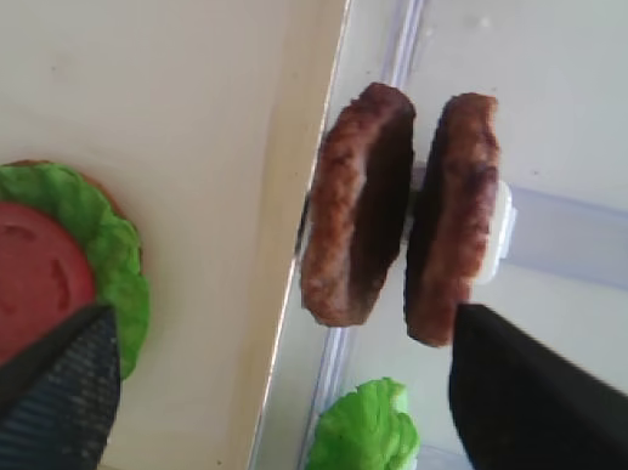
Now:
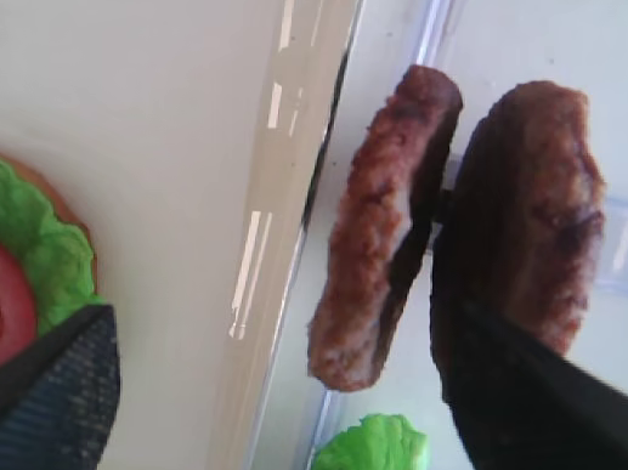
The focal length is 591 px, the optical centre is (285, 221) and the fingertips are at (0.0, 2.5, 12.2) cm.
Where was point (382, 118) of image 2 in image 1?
[346, 111]
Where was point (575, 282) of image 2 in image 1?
[477, 213]
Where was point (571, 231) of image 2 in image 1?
[472, 177]
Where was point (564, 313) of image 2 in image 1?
[472, 237]
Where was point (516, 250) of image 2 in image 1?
[441, 198]
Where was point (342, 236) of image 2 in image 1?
[319, 189]
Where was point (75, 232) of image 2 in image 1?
[127, 225]
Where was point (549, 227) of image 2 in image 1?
[458, 177]
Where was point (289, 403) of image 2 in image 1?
[297, 379]
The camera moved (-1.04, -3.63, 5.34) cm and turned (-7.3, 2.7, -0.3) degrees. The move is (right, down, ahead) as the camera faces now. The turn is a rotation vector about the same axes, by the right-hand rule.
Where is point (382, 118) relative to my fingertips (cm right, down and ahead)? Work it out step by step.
In image 1: (346, 111)
Lens distortion: small
Corrected for the turn = (346, 111) rotated by (7.3, -2.7, 0.3) degrees = (320, 32)
Shift in y = 32 - 118 = -86 px
Pixels from centre = 32 - 221 = -189 px
Depth = (focal length * move down - pixels from centre * move ahead) / shift = (591 * (-3.63) - (-189) * 5.34) / (-86) = (-2145.33 - (-1009.26)) / (-86) = -1136.07 / (-86) = 13.2 cm
Right of the camera = (x - centre x) * depth / focal length = (382 - 285) * 13.2 / 591 = 2.2 cm
Down from the camera = (y - centre y) * depth / focal length = (118 - 221) * 13.2 / 591 = -2.3 cm
Offset = (right, down, depth) - fingertips = (2.2, -2.3, 13.2) - (0.0, 2.5, 12.2) = (2.2, -4.8, 1.0) cm
If I closed now, would that point be between the fingertips? no
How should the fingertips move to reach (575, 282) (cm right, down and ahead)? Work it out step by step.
In image 1: (477, 213)
Lens distortion: small
Corrected for the turn = (477, 213) rotated by (7.3, -2.7, 0.3) degrees = (449, 139)
Shift in y = 139 - 282 = -143 px
Pixels from centre = 139 - 221 = -82 px
Depth = (focal length * move down - pixels from centre * move ahead) / shift = (591 * (-3.63) - (-82) * 5.34) / (-143) = (-2145.33 - (-437.88)) / (-143) = -1707.45 / (-143) = 11.9 cm
Right of the camera = (x - centre x) * depth / focal length = (575 - 285) * 11.9 / 591 = 5.8 cm
Down from the camera = (y - centre y) * depth / focal length = (282 - 221) * 11.9 / 591 = 1.2 cm
Offset = (right, down, depth) - fingertips = (5.8, 1.2, 11.9) - (0.0, 2.5, 12.2) = (5.8, -1.3, -0.3) cm
If I closed now, would that point be between the fingertips? no
